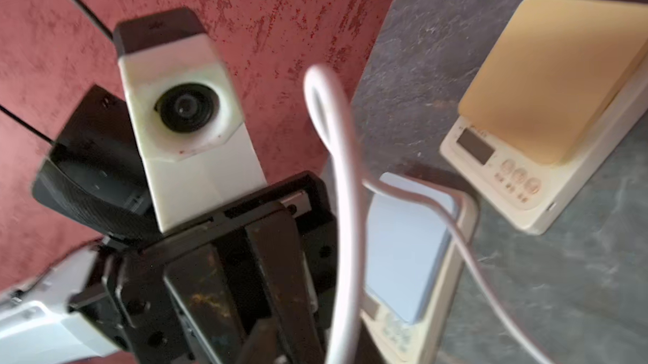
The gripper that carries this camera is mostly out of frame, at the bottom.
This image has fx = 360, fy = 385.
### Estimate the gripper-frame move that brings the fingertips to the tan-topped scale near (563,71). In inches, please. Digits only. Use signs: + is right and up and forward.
(+8.2, +0.0, +8.8)

